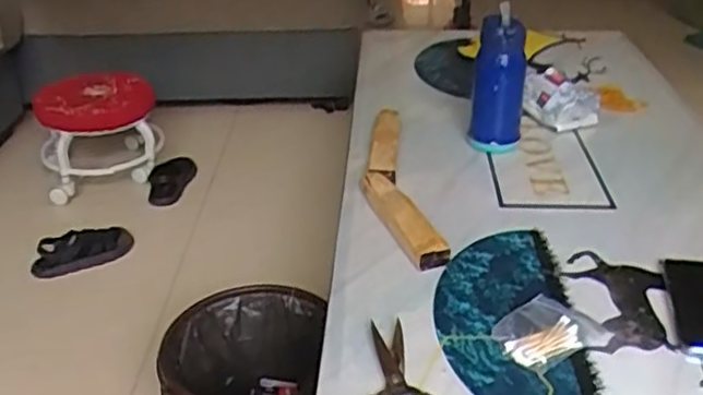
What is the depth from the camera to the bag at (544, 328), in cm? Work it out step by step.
Opposite edges: (491, 335), (612, 334)
Physical size across the line of sight ≈ 12.7 cm
Size in the image = √((612 − 491)² + (335 − 334)²) = 121 px
Focal length ≈ 730 px
Depth = focal length × physical size ÷ size in the image = 730 × 12.7 ÷ 121 = 76.6 cm
